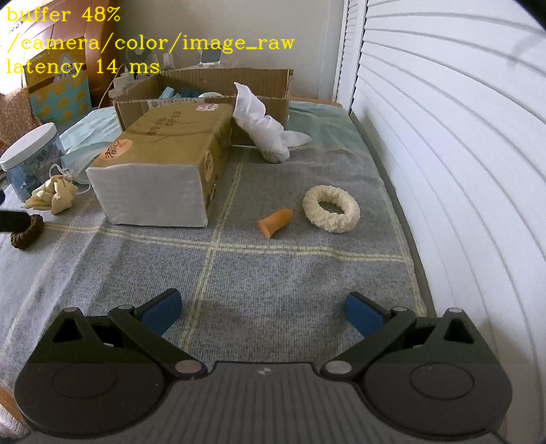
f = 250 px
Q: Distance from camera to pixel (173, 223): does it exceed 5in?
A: yes
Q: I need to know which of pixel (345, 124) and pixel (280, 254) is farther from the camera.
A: pixel (345, 124)
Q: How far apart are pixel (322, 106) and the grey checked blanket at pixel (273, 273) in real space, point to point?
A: 14.2in
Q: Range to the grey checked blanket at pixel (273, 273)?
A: 6.6in
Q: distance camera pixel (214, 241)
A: 7.3in
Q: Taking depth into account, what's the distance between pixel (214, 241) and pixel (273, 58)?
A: 35.6in
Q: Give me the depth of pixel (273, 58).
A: 31.2in
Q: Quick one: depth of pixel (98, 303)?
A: 5.7in
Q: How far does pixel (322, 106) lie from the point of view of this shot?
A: 15.9in
